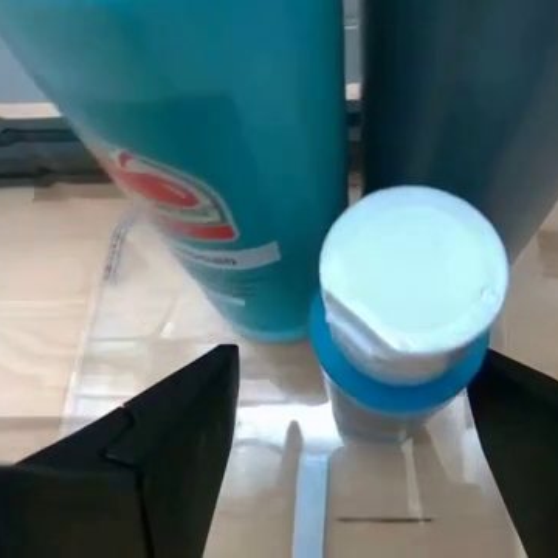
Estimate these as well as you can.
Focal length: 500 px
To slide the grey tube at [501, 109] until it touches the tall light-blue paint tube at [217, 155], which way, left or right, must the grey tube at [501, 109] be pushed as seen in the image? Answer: left
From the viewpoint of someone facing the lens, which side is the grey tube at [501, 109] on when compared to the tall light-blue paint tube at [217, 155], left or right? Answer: left
